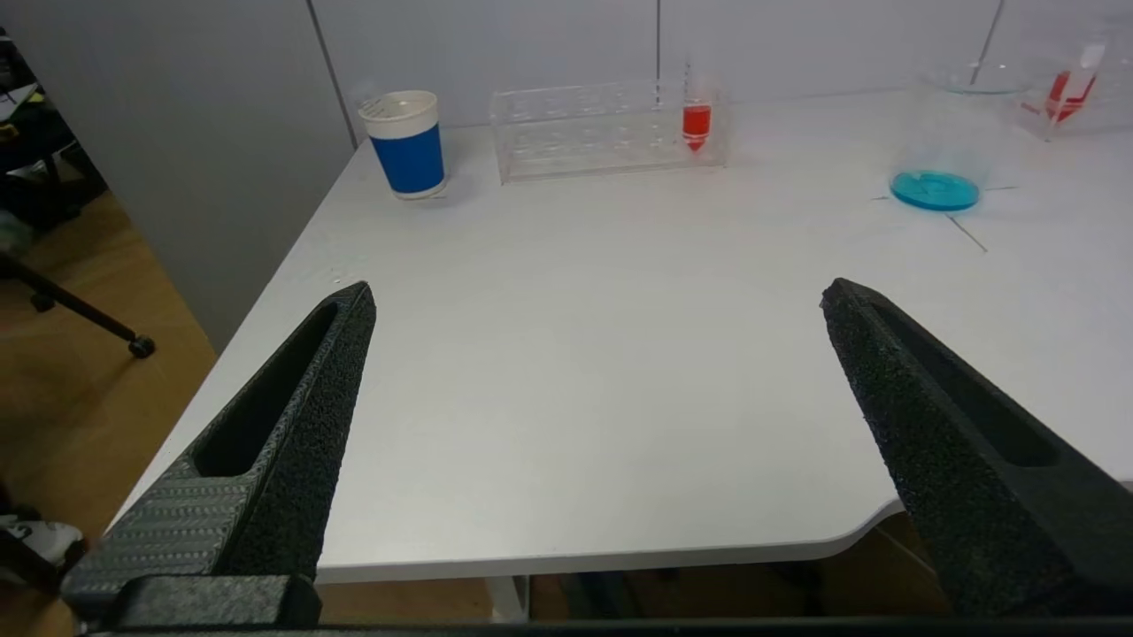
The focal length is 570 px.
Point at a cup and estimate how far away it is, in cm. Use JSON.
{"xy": [399, 116], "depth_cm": 55.0}
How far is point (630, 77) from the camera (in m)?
0.719
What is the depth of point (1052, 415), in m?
0.326
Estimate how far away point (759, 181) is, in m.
0.569
